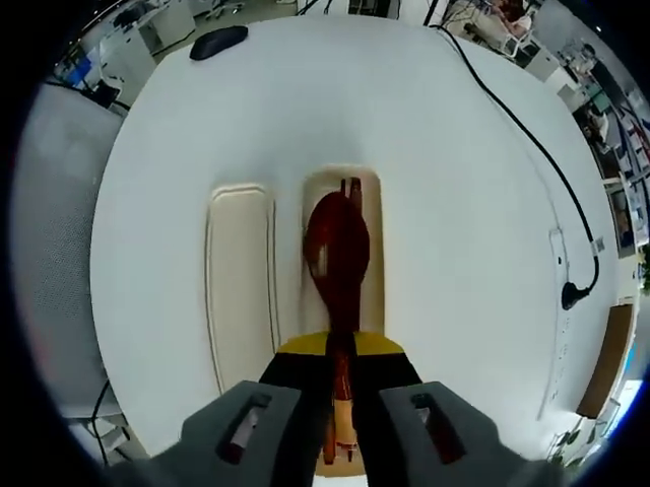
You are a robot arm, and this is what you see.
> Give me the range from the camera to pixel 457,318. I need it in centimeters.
Roughly 14.0 centimeters.
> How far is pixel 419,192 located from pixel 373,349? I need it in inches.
Roughly 4.9 inches.
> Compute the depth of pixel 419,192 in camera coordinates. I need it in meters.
Roughly 0.160 meters.
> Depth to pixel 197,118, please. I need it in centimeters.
Roughly 16.7 centimeters.
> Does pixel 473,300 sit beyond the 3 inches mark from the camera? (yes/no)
Yes.
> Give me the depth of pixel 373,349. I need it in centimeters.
Roughly 8.6 centimeters.
